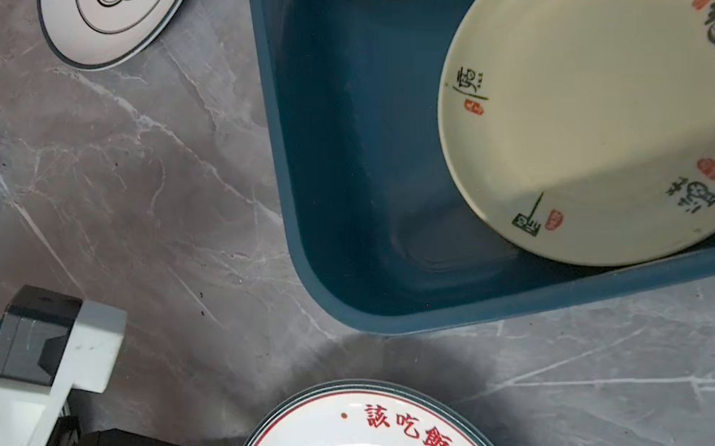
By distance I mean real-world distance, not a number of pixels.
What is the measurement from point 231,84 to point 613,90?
0.24m

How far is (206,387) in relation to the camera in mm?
316

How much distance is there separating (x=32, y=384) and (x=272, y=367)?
0.416 feet

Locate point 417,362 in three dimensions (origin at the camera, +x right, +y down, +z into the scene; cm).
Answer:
(3.3, 7.2, 25.8)

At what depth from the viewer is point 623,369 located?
21.7cm

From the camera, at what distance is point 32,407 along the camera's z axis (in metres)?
0.21

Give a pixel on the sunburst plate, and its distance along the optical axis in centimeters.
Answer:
(374,438), 24.5 centimeters

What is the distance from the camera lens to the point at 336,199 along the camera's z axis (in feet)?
0.83

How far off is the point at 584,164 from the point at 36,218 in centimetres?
42.4

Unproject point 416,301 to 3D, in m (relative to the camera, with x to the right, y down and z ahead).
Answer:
(0.031, 0.039, 0.248)

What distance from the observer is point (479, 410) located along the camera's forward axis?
24.0cm

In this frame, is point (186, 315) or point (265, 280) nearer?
point (265, 280)

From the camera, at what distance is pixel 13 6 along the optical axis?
1.578 ft

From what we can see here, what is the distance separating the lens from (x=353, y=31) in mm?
302

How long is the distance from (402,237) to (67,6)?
0.36 m

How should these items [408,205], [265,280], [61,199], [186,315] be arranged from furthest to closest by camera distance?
[61,199] → [186,315] → [265,280] → [408,205]

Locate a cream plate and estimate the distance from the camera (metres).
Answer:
[620, 90], 0.232 metres

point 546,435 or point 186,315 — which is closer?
point 546,435

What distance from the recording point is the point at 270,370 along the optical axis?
0.976ft
